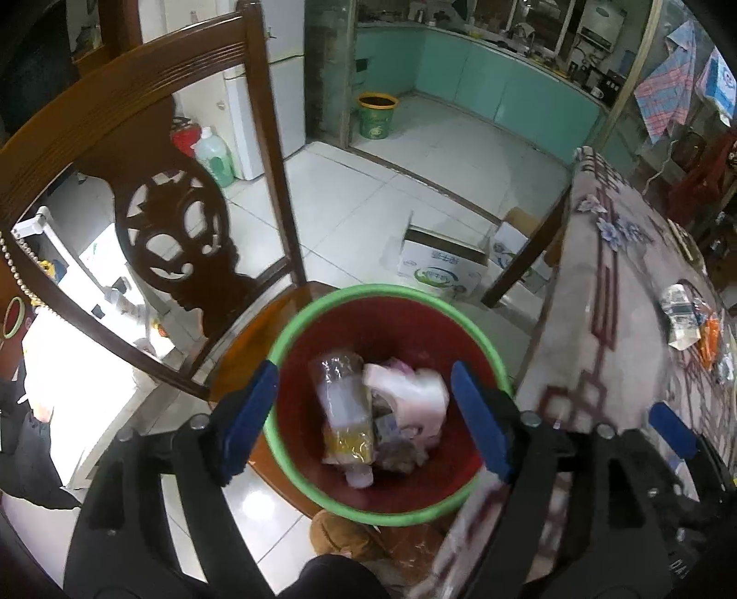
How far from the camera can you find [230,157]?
48.71 inches

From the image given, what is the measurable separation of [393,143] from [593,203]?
1.57m

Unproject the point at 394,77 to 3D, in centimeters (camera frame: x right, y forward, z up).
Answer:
(22.4, 186.1, 175.6)

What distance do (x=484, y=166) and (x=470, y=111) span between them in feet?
3.12

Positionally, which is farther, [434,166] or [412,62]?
[412,62]

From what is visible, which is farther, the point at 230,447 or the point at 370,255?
the point at 370,255

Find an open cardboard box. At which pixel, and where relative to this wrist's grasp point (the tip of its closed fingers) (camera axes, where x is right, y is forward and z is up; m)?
[440, 267], offset (0.273, 0.896, 0.114)

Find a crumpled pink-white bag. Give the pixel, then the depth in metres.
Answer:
[410,399], 0.251 metres

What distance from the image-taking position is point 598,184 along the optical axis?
1.254ft

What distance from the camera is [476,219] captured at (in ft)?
4.49

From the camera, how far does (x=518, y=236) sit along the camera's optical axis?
3.530 feet

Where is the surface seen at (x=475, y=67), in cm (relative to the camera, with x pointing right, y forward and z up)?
(93.6, 174.9, 191.7)

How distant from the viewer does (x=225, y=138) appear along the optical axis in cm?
115.0

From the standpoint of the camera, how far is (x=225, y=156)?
1212 millimetres

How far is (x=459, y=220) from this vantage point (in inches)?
53.06

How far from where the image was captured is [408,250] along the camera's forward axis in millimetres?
1010

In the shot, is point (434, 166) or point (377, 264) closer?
point (377, 264)

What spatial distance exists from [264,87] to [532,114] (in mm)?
2486

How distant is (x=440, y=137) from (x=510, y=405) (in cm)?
212.0

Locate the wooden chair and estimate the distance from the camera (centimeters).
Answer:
(180, 240), 31.3 centimeters
